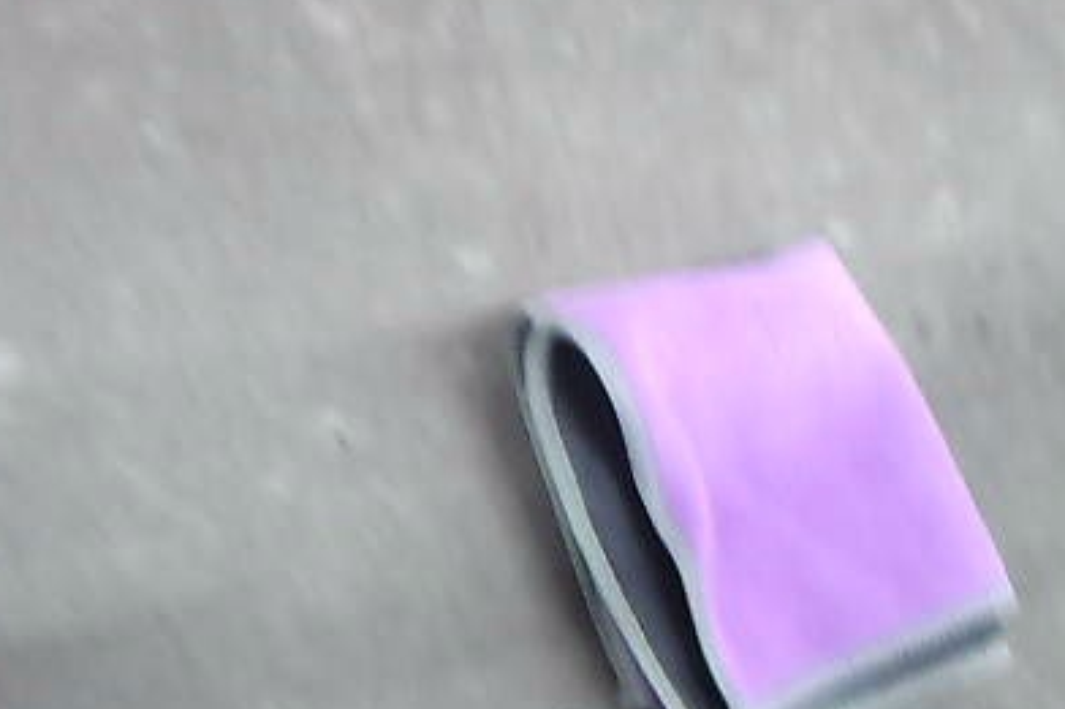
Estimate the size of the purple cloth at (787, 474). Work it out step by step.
Real size ≈ 12.3 cm
Opposite edges: (686, 273), (881, 661)
Size in pixels = sqrt((881 - 686)^2 + (661 - 273)^2) = 434 px
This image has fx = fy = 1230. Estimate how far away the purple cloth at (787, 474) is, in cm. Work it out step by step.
Depth = focal length * real size / size in pixels = 1230 * 12.3 / 434 = 34.9 cm
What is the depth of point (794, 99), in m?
0.429
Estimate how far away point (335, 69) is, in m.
0.371
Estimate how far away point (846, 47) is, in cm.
44.9
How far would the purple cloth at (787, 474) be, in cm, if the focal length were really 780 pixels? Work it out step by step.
Depth = focal length * real size / size in pixels = 780 * 12.3 / 434 = 22.1 cm
